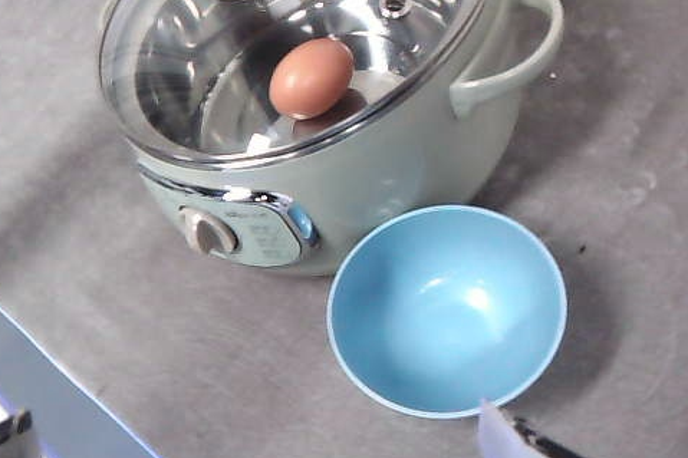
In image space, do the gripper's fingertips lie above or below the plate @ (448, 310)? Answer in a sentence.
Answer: The gripper's fingertips appear below the plate @ (448, 310) in the image.
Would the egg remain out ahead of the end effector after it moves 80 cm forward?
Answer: No
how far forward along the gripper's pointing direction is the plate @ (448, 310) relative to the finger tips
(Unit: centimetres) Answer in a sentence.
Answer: Moving straight along its axis, the tool tip reaches the level of the plate after 24.4 cm.
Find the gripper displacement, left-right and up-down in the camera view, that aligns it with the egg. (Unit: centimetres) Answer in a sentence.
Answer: The planar move that aligns the end effector with the egg is 2.9 cm right and 5.7 cm up.
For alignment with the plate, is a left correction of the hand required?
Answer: No
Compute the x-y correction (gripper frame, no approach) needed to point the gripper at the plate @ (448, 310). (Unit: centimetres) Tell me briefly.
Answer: Move the gripper 11.0 cm right and 7.2 cm down.
